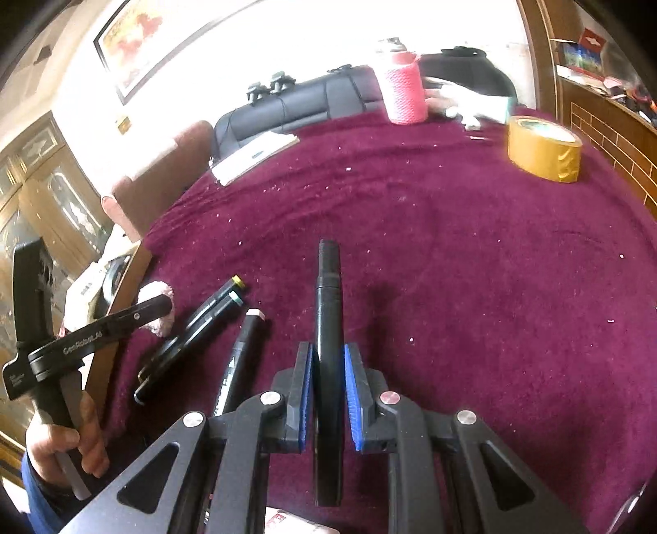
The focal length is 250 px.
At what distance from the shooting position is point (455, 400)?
115mm

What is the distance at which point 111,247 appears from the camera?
1.930 m

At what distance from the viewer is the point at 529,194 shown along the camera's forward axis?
186 millimetres

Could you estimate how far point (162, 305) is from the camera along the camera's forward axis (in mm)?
190

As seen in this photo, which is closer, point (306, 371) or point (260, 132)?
point (306, 371)

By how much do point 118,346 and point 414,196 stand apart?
413 millimetres

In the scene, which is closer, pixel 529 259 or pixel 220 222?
pixel 529 259

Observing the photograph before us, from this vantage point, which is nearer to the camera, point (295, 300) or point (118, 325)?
point (118, 325)

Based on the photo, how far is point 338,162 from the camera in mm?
344

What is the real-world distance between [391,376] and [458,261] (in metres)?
0.101

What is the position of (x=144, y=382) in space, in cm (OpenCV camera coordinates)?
(-16.9, 9.3, 17.9)

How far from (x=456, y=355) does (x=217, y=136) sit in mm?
1812

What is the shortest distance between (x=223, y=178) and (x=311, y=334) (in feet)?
1.515

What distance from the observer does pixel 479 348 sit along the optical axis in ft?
0.419

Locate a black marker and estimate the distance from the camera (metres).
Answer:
[327,329], 0.108 metres

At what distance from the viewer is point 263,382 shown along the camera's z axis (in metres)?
0.162

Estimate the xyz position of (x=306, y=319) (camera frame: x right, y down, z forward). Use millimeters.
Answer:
(-13, 27, 186)

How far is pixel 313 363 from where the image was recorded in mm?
101
